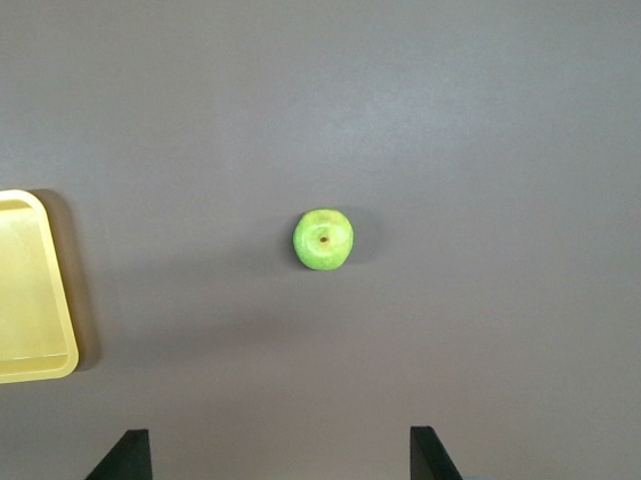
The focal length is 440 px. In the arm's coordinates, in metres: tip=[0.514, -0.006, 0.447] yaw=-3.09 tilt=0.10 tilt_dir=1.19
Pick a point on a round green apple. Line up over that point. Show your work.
Round green apple: pixel (323, 233)
Going straight down, the gripper lands at: (309, 260)
Error right in the image ≈ 0.017 m
Error up in the image ≈ 0.034 m
Image right, in the arm's axes = (cos(yaw), sin(yaw)) = (cos(-3.09), sin(-3.09)) = (-0.999, -0.052)
Image up, in the arm's axes = (-sin(yaw), cos(yaw)) = (0.052, -0.999)
Move = error right · image right + error up · image up = 0.017 · (-0.999, -0.052) + 0.034 · (0.052, -0.999) = (-0.015, -0.035) m
Target = tip + move = (0.514, -0.006) + (-0.015, -0.035) = (0.499, -0.041) m
Distance to move = √((-0.015)² + (-0.035)²) = 0.038 m
Lined up to begin with (within 0.02 m)? 0.038 ≥ 0.02, so no
